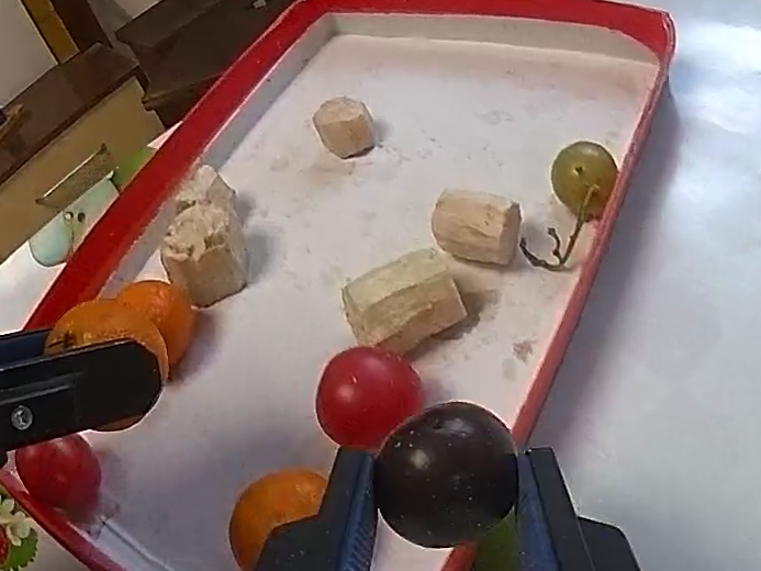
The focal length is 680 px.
Measure the width of the pale cylindrical sugarcane chunk at x=401, y=303 from the image. [centimeters] Answer in JSON. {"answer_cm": 3.7}
Figure out whether the tray at x=474, y=85 or the green grape at x=584, y=175 is nearer the camera. Answer in JSON. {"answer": "green grape"}
